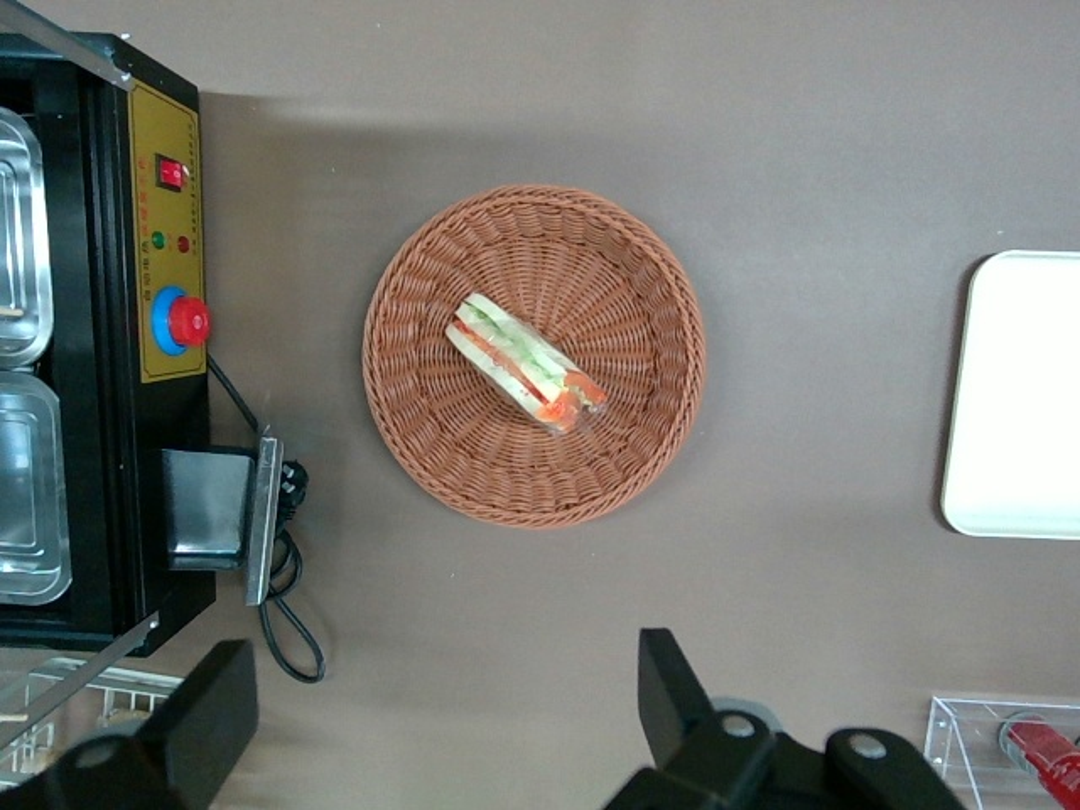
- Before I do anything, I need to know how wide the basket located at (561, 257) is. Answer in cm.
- 29.2 centimeters
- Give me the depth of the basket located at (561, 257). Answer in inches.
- 23.1 inches
